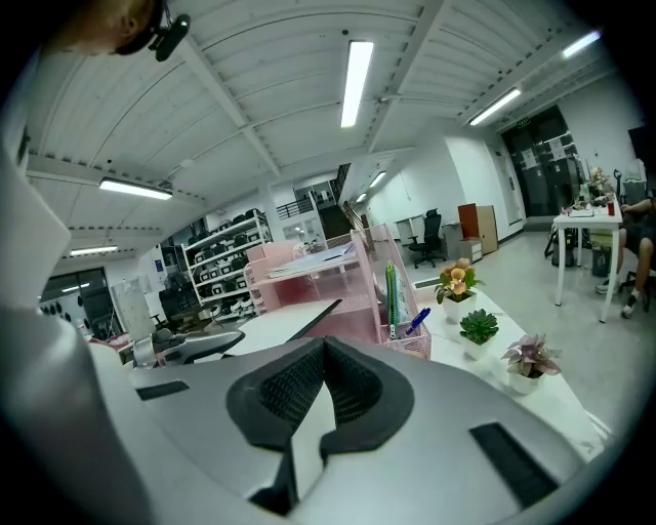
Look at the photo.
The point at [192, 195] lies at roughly 2.57 m from the camera.
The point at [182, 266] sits 3.42 m from the camera.
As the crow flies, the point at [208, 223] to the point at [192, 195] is 1.15 m.
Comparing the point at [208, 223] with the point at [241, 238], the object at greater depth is the point at [208, 223].
